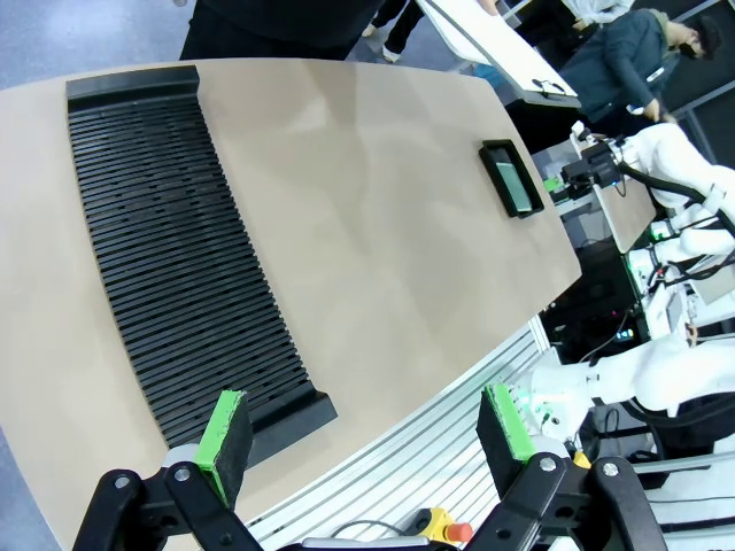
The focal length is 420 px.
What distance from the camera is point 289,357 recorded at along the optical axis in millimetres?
463

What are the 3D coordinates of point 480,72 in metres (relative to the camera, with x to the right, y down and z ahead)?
(0.911, -1.672, 2.970)

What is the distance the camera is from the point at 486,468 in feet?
2.710

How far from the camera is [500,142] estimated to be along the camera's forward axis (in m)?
0.894

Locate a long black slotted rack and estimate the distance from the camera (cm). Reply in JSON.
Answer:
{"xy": [185, 241], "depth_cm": 43.1}

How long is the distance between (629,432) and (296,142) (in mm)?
2830

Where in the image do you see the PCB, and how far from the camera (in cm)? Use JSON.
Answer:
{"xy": [513, 185], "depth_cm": 90.2}

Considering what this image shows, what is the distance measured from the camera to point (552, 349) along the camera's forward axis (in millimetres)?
1079

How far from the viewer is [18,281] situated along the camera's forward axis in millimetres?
323

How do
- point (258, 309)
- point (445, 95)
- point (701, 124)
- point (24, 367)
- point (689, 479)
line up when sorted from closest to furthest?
point (24, 367), point (258, 309), point (445, 95), point (689, 479), point (701, 124)

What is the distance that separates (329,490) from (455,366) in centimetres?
28.9

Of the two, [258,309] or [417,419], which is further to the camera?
[417,419]

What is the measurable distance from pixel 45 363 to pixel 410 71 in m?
0.842

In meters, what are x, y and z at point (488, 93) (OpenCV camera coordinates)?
(0.328, -0.506, 1.013)

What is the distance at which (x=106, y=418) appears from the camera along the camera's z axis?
0.344 m

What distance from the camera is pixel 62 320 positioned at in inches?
13.53

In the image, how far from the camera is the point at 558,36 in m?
2.329

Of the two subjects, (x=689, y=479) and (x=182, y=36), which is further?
(x=689, y=479)

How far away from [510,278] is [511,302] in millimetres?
51
